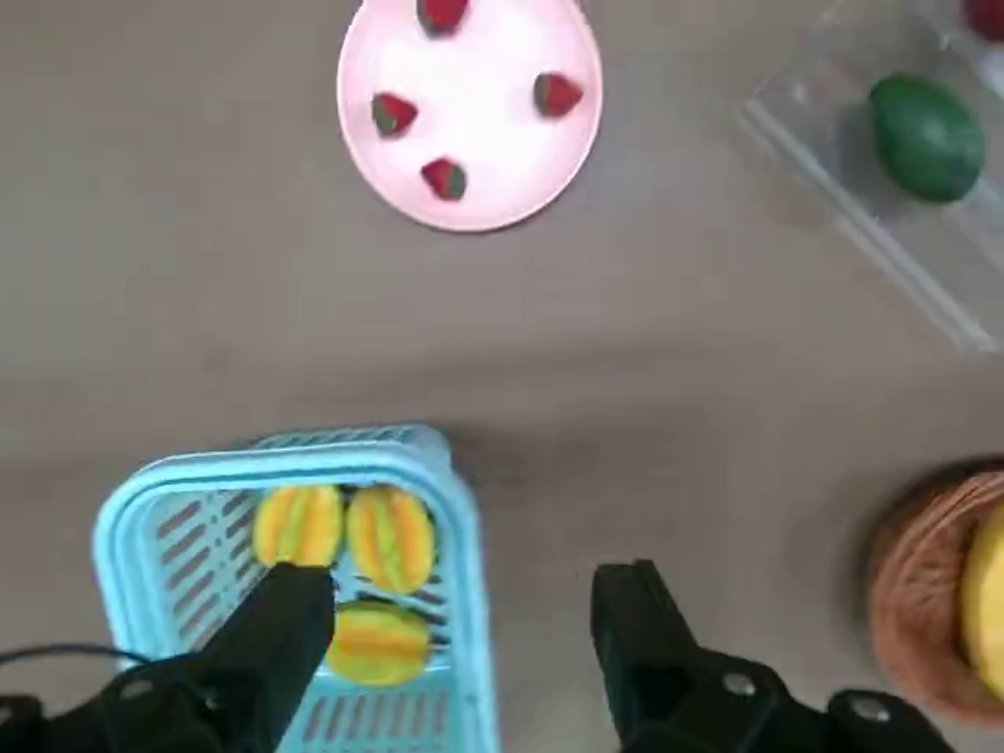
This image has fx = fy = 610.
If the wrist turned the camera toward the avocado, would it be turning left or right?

right

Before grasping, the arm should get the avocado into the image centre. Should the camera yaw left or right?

right

